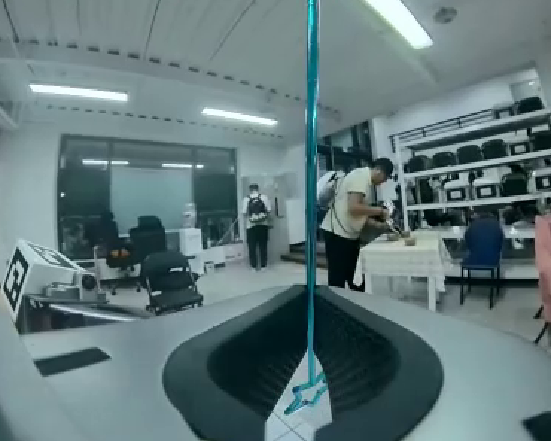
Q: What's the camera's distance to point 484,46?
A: 144.9cm or so.
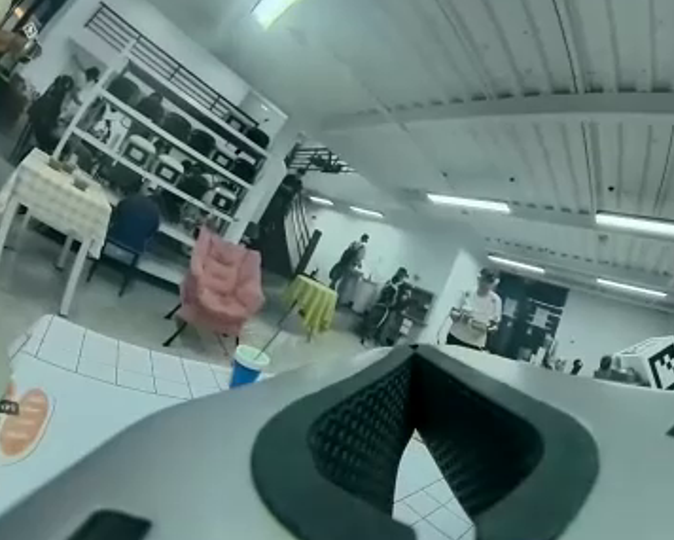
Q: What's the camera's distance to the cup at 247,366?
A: 61.3cm or so.
